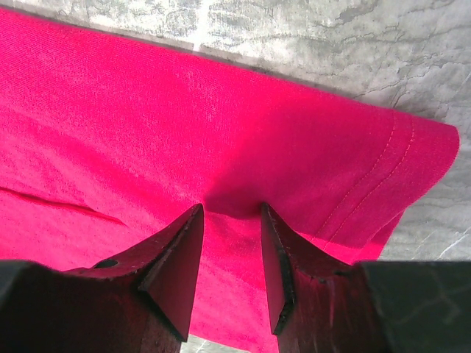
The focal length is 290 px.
fingertips → the red cloth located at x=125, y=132 - 6cm
